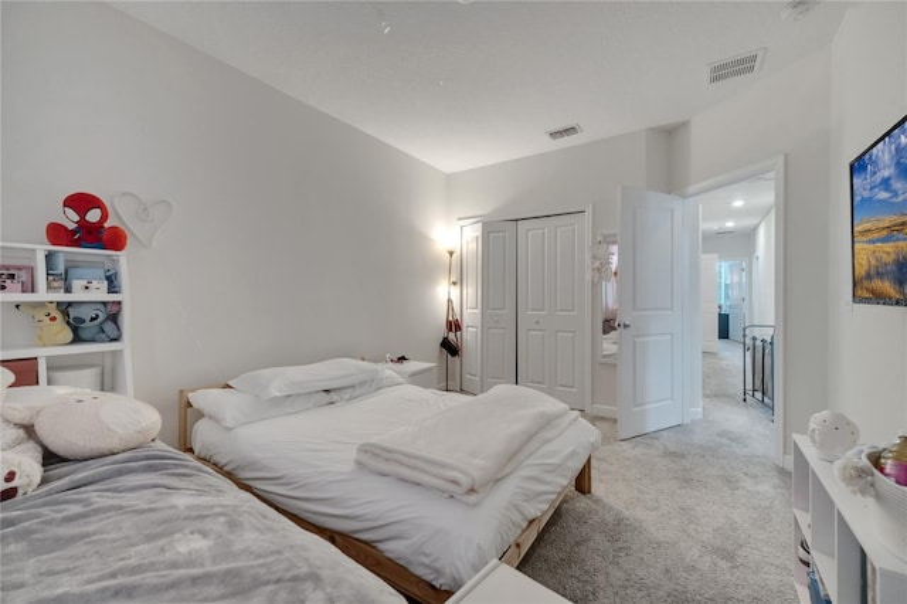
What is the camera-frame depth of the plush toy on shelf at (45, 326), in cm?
172.0
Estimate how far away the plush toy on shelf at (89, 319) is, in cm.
183.4
